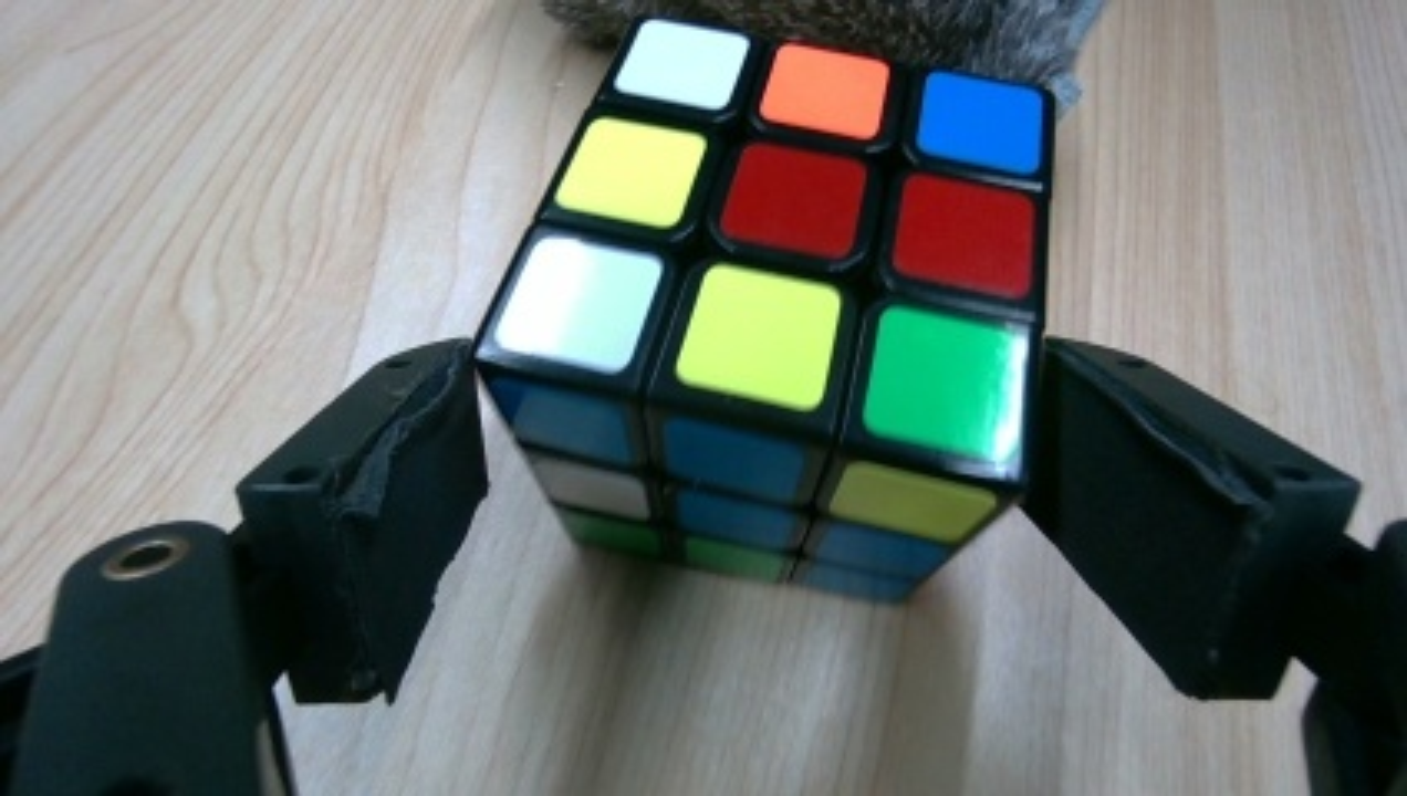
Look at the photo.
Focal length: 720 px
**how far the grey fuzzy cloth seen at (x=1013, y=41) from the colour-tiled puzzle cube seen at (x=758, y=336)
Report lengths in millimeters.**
102 mm.

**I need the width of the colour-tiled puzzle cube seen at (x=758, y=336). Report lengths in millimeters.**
55 mm.

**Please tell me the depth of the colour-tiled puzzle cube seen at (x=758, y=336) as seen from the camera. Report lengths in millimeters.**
73 mm.

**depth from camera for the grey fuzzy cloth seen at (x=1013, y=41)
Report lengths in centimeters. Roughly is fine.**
14 cm.

